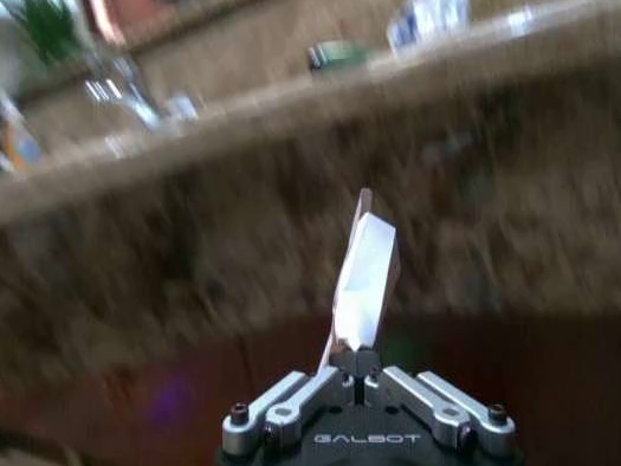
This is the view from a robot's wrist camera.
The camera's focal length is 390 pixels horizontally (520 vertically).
Prompt: What is the depth value of the spot at (493,280)? A rough figure will do.
Response: 380 mm.

Prompt: How far into the scene is the spot at (497,186), counting from the camera? A rough figure will do.
Response: 354 mm.

Prompt: How much more distant from the viewpoint is the spot at (407,208) than the spot at (538,156)? A rough figure will do.
Response: 55 mm.

